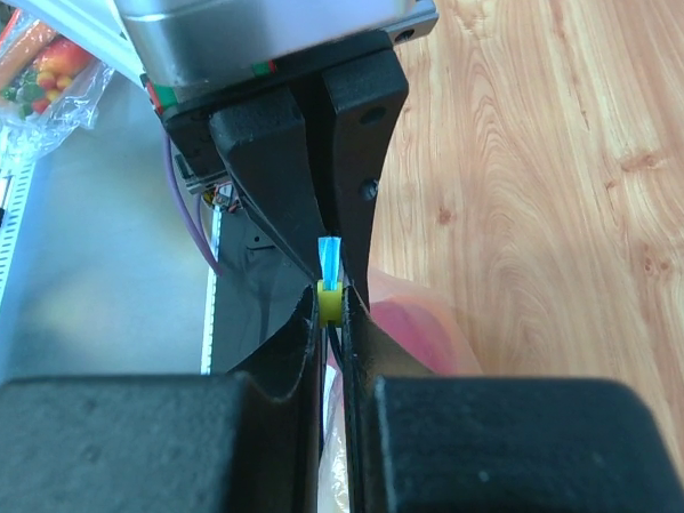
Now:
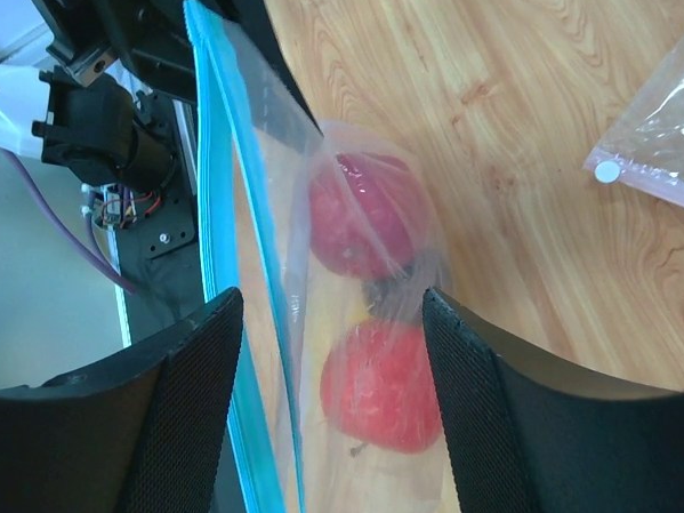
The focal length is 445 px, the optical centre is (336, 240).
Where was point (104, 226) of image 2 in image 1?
[212, 205]
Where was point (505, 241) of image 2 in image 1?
[645, 328]
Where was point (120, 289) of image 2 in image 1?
[212, 272]
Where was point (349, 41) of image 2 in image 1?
[506, 80]
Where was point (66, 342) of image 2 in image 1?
[149, 308]
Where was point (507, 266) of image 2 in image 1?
[643, 356]
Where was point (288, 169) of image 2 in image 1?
moved
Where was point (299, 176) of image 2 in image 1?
moved
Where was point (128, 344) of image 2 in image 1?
[209, 327]
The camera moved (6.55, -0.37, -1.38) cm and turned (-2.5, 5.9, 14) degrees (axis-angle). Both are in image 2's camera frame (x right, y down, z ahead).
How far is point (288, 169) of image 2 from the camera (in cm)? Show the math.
Same point in image 1: it moved, so can't triangulate
Estimated depth ≈ 17.8 cm
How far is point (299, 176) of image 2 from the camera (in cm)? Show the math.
Same point in image 1: it moved, so can't triangulate
Estimated depth ≈ 18.4 cm
